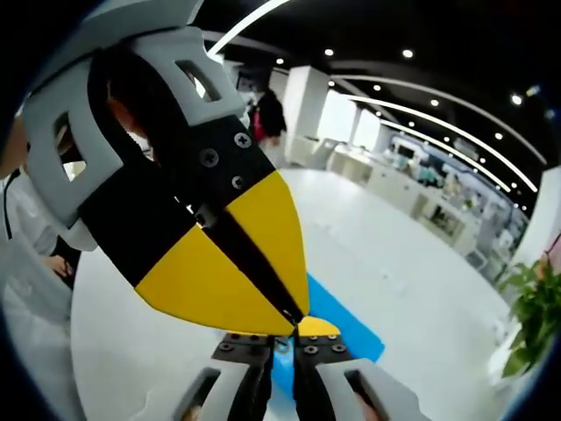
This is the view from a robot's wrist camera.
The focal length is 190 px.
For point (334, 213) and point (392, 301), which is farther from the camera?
point (334, 213)
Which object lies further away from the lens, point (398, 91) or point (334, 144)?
point (398, 91)
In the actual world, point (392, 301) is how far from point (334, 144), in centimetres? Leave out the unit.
175.5
